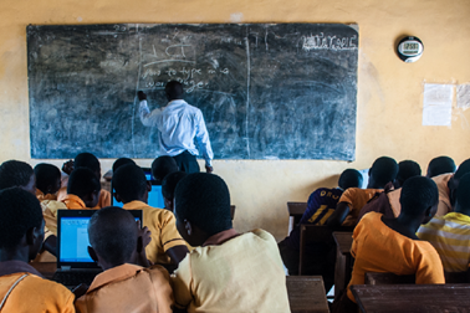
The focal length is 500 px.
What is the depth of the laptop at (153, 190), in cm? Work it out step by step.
Edges: (111, 187), (161, 187)
Physical size ~ 30.6 cm
Size in pixels = 161 - 111 = 50 px
Distance = focal length * physical size / size in pixels = 500 * 30.6 / 50 = 306.0 cm
